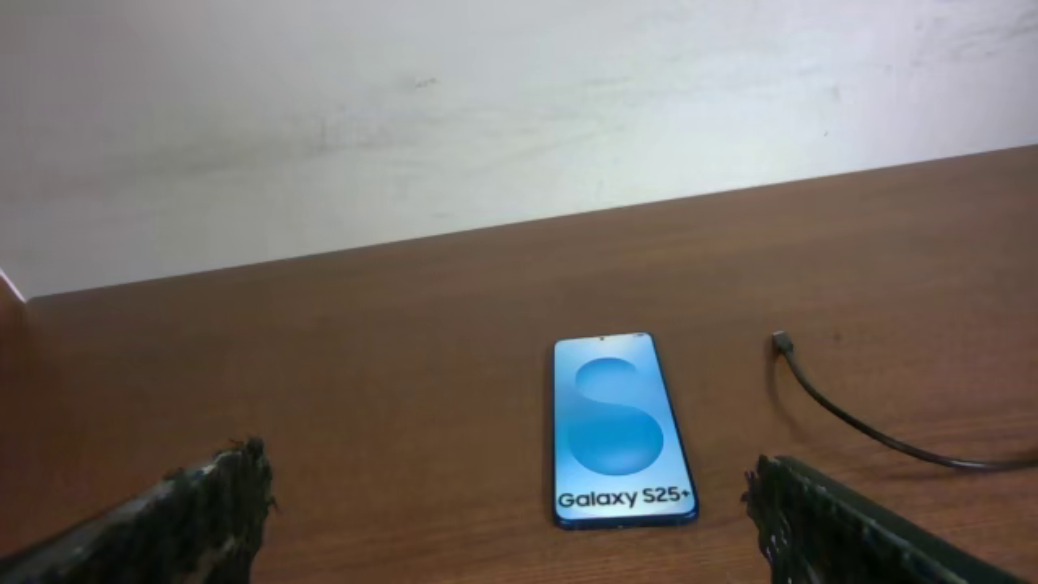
The breadth of the phone is about 7.4 centimetres.
The camera depth at the phone is 28.6 centimetres.
